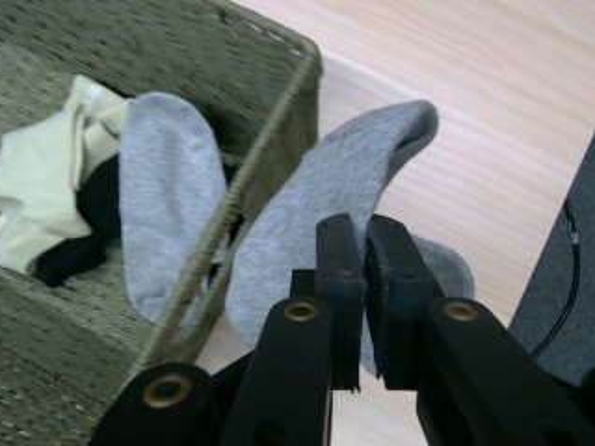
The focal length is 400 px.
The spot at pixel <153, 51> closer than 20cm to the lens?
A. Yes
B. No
B

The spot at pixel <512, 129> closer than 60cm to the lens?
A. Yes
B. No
A

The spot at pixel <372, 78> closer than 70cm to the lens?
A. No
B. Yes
B

